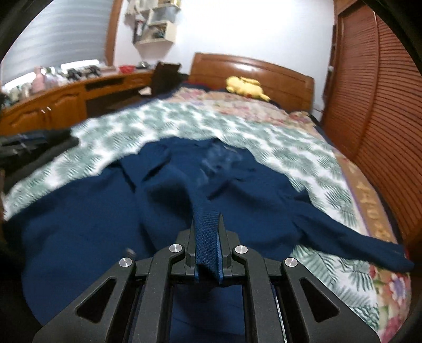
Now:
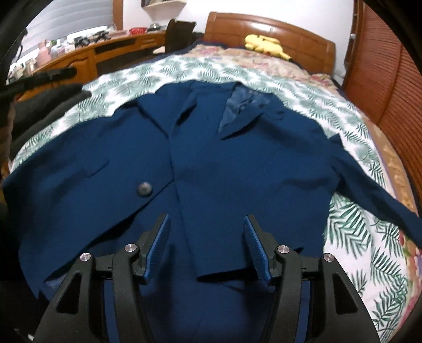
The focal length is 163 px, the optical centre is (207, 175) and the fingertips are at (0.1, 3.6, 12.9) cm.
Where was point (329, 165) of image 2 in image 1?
[291, 222]
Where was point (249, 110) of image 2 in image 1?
[222, 170]
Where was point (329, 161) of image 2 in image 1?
[292, 219]
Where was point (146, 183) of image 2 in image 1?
[130, 249]
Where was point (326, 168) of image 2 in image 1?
[289, 225]
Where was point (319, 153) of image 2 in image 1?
[283, 211]
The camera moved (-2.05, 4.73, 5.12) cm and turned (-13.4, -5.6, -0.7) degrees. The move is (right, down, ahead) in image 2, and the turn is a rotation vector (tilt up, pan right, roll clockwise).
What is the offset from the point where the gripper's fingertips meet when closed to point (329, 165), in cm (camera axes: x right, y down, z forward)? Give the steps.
In image 1: (291, 222)
Lens distortion: too large to triangulate
Estimated depth ≈ 21.8 cm
Right of the camera ≈ 20.7 cm
Down from the camera ≈ -1.6 cm
Offset = (right, down, depth) - fingertips = (20.7, -1.6, 21.8) - (0.1, 3.6, 12.9) = (20.6, -5.2, 8.9) cm
Would closing now pinch that exact spot? no
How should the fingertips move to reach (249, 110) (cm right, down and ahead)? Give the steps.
In image 1: (222, 170)
Lens distortion: too large to triangulate
Estimated depth ≈ 29.9 cm
Right of the camera ≈ 8.5 cm
Down from the camera ≈ -12.9 cm
Offset = (right, down, depth) - fingertips = (8.5, -12.9, 29.9) - (0.1, 3.6, 12.9) = (8.4, -16.5, 17.0) cm
Would closing now pinch that exact spot? no
